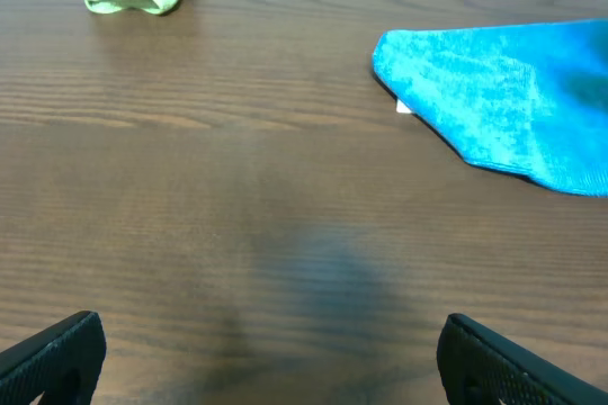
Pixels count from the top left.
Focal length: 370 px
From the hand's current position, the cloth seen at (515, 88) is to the right.
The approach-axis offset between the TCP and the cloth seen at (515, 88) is 10.7 in.
